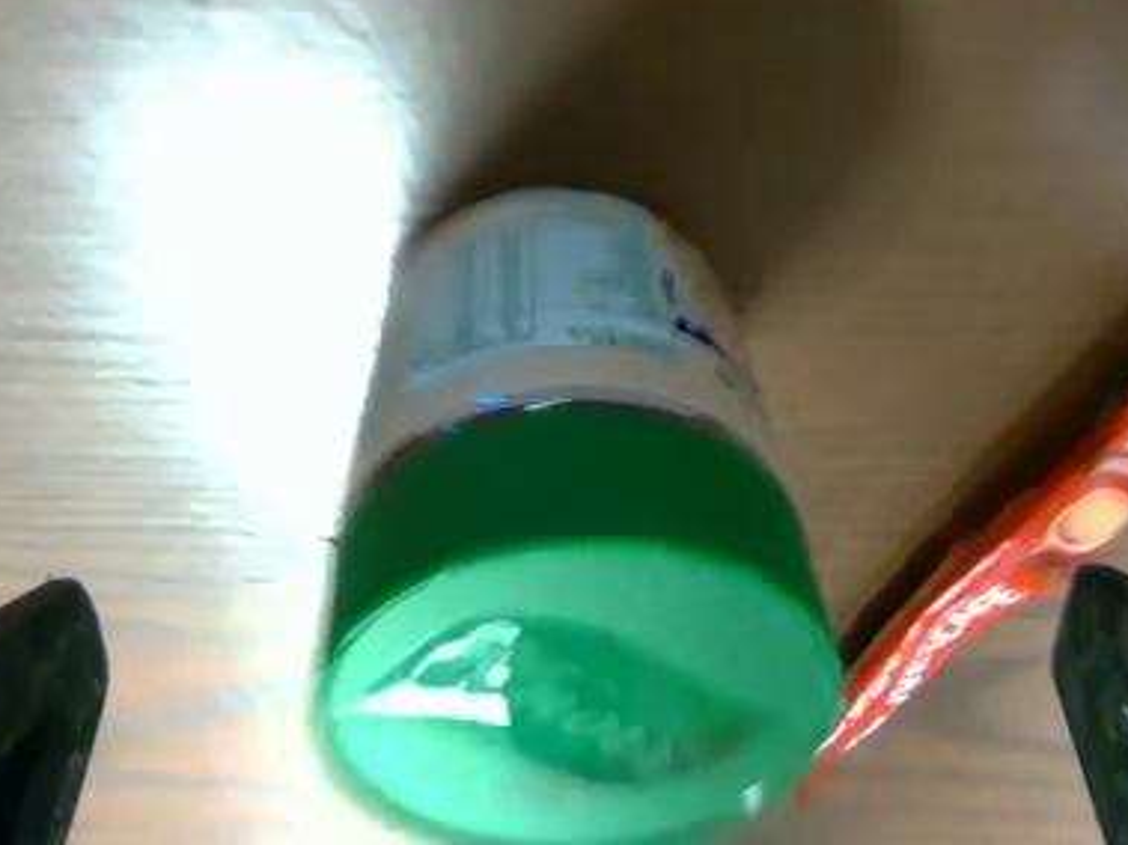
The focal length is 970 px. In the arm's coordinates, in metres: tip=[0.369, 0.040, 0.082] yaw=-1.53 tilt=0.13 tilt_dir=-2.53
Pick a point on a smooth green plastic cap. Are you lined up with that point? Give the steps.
Smooth green plastic cap: pixel (572, 638)
Going straight down, the gripper lands at: (556, 610)
Gap right in the picture ≈ 0.001 m
Gap up in the picture ≈ -0.003 m
Picture right, in the arm's axes = (cos(yaw), sin(yaw)) = (cos(-1.53), sin(-1.53)) = (0.041, -0.999)
Picture up, in the arm's axes = (-sin(yaw), cos(yaw)) = (0.999, 0.041)
Move = gap right · picture right + gap up · picture up = 0.001 · (0.041, -0.999) + (-0.003) · (0.999, 0.041) = (-0.003, -0.001) m
Target = tip + move = (0.369, 0.040) + (-0.003, -0.001) = (0.366, 0.039) m
Distance to move = √((-0.003)² + (-0.001)²) = 0.003 m
Lined up (within 0.02 m)? 0.003 < 0.02, so yes
